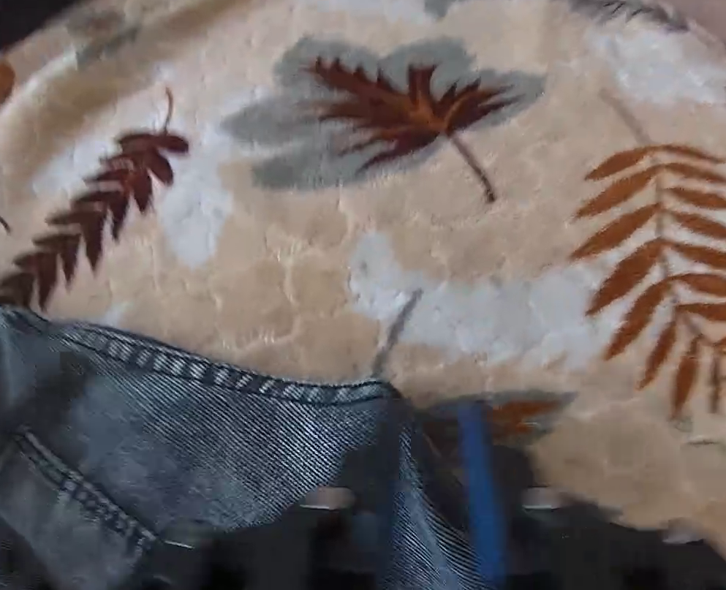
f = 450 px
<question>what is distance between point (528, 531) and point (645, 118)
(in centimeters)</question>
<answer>20.4</answer>
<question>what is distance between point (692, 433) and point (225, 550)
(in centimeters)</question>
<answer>15.0</answer>
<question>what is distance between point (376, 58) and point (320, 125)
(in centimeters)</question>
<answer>5.6</answer>
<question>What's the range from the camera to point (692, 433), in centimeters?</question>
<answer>12.2</answer>
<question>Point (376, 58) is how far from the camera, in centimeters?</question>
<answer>21.6</answer>
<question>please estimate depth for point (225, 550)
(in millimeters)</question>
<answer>70</answer>
